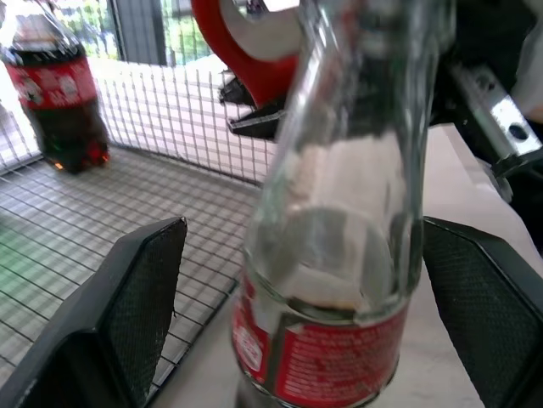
Input: Estimate the camera's range to the point at column 150, row 372.
A) 0.075 meters B) 0.016 meters C) 0.007 meters D) 0.035 meters
Output: A
Input: Determine whether the point at column 200, row 177 is positioned at a distance of less than 0.2 meters from the camera.
A) Yes B) No
Output: B
Input: Is the point at column 164, row 325 nearer than 0.054 meters to the camera or not?
A) No B) Yes
Output: A
Input: In this photo, does the point at column 176, row 160 lie less than 0.8 meters from the point the shot was taken from?
A) Yes B) No
Output: A
Input: Which one's further back, the point at column 105, row 200 or the point at column 511, row 156?
A) the point at column 511, row 156 B) the point at column 105, row 200
Output: B
Input: Tell me the distance between the point at column 105, row 200 and the point at column 200, row 177.
A) 0.086 meters B) 0.170 meters C) 0.044 meters
Output: A
Input: camera to the point at column 484, row 260 distance pls
A) 0.069 meters B) 0.145 meters C) 0.635 meters D) 0.304 meters
Output: A
